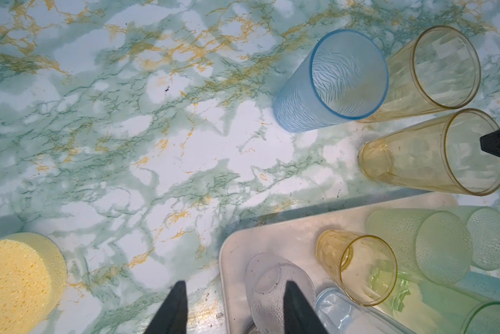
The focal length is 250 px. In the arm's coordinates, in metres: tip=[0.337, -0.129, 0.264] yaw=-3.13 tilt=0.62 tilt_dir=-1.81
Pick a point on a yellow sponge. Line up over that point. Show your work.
Yellow sponge: pixel (6, 282)
Spot straight below the gripper: (198, 216)
Gap right in the image ~ -0.206 m
Gap up in the image ~ -0.057 m
Image right, in the arm's axes = (cos(yaw), sin(yaw)) = (cos(-3.13), sin(-3.13)) = (-1.000, -0.012)
Image up, in the arm's axes = (-sin(yaw), cos(yaw)) = (0.012, -1.000)
Move = gap right * image right + gap up * image up = -0.206 * (-1.000, -0.012) + (-0.057) * (0.012, -1.000) = (0.205, 0.059) m
New position = tip + move = (0.337, -0.129) + (0.205, 0.059) = (0.542, -0.070) m
Length of the move = sqrt(0.205**2 + 0.059**2) = 0.213 m
Lined up before moving (within 0.02 m)? 0.213 >= 0.02, so no
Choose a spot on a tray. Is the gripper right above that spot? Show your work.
Tray: pixel (287, 238)
Spot straight below the gripper: (198, 216)
Gap right in the image ~ 0.124 m
Gap up in the image ~ -0.032 m
Image right, in the arm's axes = (cos(yaw), sin(yaw)) = (cos(-3.13), sin(-3.13)) = (-1.000, -0.012)
Image up, in the arm's axes = (-sin(yaw), cos(yaw)) = (0.012, -1.000)
Move = gap right * image right + gap up * image up = 0.124 * (-1.000, -0.012) + (-0.032) * (0.012, -1.000) = (-0.124, 0.031) m
New position = tip + move = (0.337, -0.129) + (-0.124, 0.031) = (0.213, -0.098) m
Length of the move = sqrt((-0.124)**2 + 0.031**2) = 0.128 m
Lined up (within 0.02 m)? 0.128 >= 0.02, so no
